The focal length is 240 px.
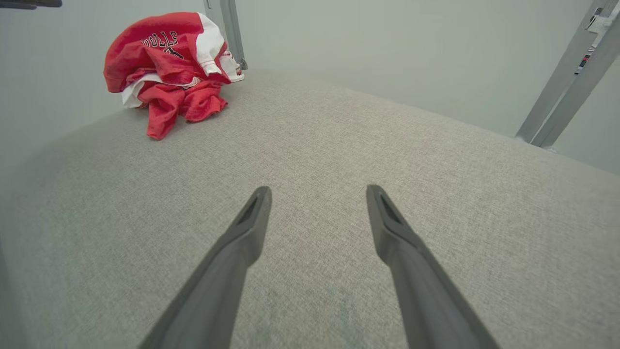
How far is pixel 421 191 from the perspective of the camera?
217mm

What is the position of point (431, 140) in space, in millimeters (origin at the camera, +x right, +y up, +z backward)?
(146, 40, -284)

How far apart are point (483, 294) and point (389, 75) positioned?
62.2cm

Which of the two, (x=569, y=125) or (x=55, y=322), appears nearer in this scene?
(x=55, y=322)

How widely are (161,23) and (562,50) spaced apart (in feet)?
2.284

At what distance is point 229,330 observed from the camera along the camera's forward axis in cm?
6.4

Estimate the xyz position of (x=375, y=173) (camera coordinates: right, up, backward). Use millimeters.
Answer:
(65, 0, -236)

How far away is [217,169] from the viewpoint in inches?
9.80

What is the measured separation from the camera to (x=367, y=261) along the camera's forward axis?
17.0cm

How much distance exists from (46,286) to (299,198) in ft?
0.723

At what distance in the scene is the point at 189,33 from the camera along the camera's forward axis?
0.346 metres

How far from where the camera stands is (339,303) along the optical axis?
152 mm

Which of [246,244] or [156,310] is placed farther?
[156,310]

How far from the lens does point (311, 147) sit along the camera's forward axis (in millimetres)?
272

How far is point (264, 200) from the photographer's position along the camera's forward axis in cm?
9.7

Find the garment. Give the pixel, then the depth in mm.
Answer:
(164, 58), 309 mm

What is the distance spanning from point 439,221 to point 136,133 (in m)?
0.375

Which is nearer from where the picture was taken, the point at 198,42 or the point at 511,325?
the point at 511,325
